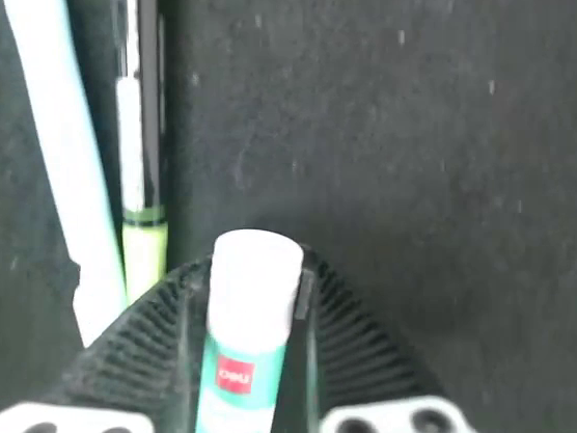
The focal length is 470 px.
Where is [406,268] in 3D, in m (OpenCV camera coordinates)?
(0.033, 0.014, 0.132)

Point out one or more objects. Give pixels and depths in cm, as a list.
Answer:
- green-and-black pen [141,119]: 10.9 cm
- light blue pen [58,140]: 11.0 cm
- glue stick [250,312]: 11.2 cm

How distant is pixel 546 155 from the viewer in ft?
0.400

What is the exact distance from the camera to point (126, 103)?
0.107m

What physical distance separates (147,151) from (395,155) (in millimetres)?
62

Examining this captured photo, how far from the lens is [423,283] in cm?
13.4

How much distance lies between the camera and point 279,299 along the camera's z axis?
11.3cm

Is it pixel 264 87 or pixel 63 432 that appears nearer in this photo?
pixel 63 432

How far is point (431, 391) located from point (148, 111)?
84 mm

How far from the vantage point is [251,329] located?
0.114m

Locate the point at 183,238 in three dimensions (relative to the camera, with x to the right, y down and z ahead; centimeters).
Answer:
(-2.8, 0.6, 12.5)

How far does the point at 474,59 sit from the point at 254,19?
5.3 centimetres

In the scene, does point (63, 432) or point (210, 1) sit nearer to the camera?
point (63, 432)

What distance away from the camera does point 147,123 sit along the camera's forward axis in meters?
0.110

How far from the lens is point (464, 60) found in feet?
0.369

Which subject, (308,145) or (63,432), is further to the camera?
(308,145)

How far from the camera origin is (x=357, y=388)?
0.087m

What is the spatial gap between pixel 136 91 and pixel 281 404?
0.334 ft
